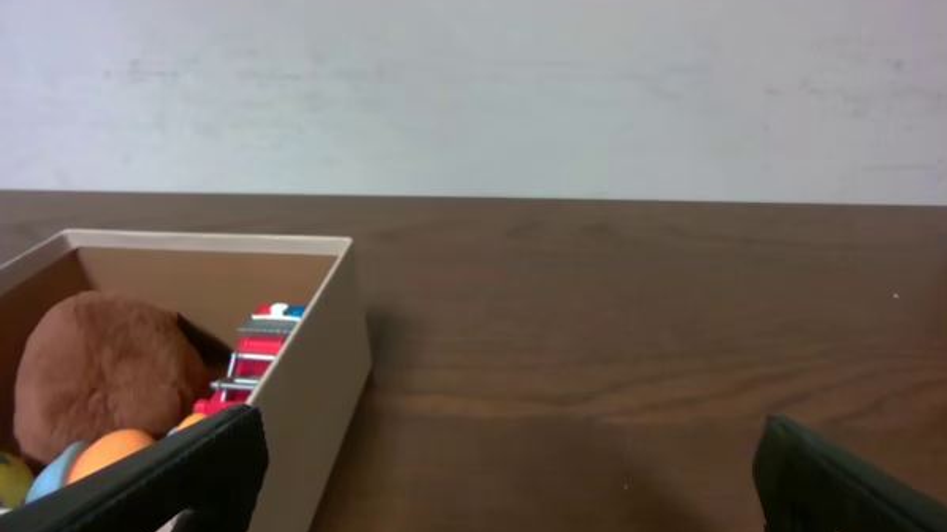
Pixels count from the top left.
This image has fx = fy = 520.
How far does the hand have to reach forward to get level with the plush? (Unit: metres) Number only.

0.132

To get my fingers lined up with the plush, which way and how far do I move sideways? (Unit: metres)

left by 0.192

